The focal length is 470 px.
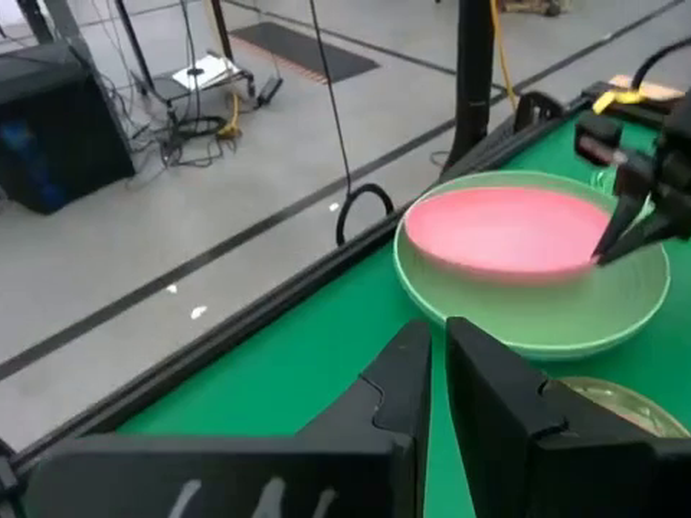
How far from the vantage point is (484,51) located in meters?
1.623

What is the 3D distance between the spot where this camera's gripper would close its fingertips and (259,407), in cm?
30.7

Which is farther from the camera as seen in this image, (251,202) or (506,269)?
(251,202)

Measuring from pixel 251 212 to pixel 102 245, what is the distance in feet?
1.996

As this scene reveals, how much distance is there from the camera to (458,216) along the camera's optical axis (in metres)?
0.487

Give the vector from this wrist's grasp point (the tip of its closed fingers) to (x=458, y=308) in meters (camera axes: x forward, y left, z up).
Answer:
(0.305, -0.082, -0.025)

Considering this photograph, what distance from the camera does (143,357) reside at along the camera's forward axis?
153.9 cm

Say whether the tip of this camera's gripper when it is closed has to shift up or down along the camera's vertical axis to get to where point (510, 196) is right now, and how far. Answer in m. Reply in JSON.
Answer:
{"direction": "up", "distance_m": 0.089}

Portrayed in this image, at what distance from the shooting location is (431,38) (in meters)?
3.633

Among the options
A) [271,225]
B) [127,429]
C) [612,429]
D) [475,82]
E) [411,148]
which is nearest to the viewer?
[612,429]

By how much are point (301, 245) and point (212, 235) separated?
39.5cm

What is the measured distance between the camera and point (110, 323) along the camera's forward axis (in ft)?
5.500

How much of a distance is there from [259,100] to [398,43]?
1320 mm

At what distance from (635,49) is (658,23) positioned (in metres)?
0.667

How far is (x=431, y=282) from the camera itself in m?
0.435

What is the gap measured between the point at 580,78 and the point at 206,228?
240.9cm

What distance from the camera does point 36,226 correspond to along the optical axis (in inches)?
84.91

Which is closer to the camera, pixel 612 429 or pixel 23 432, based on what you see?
pixel 612 429

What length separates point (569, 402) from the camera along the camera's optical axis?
63mm

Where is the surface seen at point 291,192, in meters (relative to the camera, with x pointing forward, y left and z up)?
(2.181, 0.242, 0.307)

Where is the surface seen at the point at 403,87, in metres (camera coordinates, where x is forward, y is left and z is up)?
(2.973, -0.379, 1.103)

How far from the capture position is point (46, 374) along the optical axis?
1.532 metres

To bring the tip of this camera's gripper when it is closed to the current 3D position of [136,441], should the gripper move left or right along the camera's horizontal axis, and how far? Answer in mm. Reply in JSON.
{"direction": "left", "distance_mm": 36}

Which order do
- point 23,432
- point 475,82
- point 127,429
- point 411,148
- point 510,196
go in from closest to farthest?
point 127,429 → point 510,196 → point 23,432 → point 475,82 → point 411,148

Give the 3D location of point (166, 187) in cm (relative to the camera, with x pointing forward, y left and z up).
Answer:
(230.5, 84.5, 33.9)

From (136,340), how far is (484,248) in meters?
1.436

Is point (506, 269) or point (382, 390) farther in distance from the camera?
point (506, 269)
